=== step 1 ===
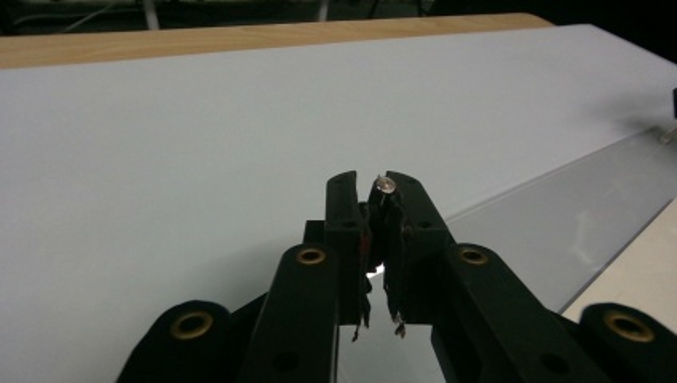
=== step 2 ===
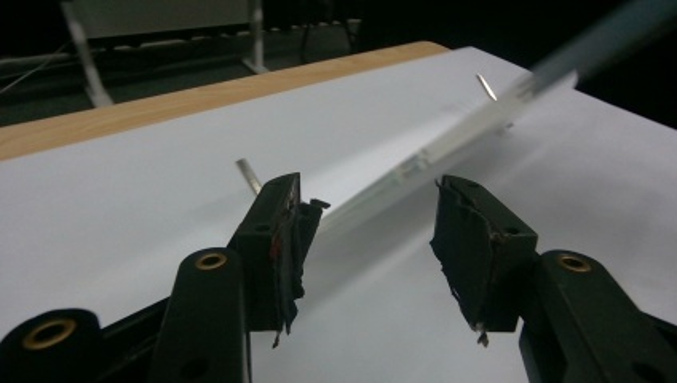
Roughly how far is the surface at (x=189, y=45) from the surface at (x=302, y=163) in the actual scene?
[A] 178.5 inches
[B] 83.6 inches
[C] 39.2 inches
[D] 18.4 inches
B

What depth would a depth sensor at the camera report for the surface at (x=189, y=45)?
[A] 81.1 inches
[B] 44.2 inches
A

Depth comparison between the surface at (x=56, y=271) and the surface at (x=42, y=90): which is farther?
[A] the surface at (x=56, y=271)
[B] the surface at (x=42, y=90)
B

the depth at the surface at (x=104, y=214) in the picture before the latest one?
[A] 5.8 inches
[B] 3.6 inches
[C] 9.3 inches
A

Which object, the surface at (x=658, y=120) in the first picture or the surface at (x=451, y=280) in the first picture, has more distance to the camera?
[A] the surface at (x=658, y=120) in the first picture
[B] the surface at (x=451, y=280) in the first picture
A

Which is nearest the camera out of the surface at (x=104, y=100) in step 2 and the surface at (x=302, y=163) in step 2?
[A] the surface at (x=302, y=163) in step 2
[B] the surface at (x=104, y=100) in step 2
A

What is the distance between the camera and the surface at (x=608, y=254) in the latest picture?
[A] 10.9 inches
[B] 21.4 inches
A

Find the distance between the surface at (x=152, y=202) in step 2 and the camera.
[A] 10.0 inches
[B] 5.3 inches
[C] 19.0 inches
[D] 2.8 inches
A

